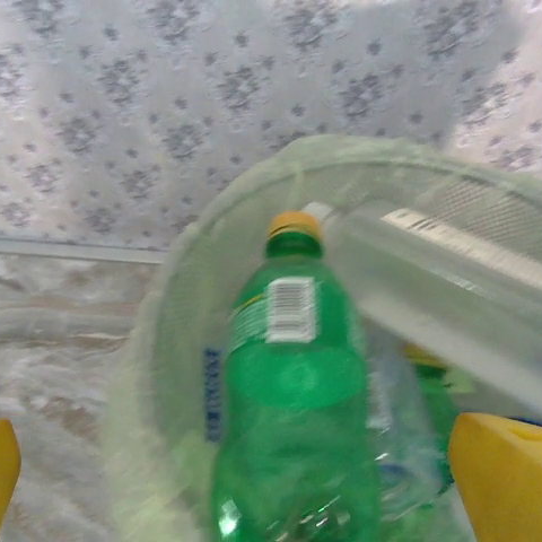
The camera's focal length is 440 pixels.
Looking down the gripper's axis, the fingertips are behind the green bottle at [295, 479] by 31 millimetres.
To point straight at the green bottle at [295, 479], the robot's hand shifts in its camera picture down.
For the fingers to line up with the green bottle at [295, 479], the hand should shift 20 millimetres to the right.
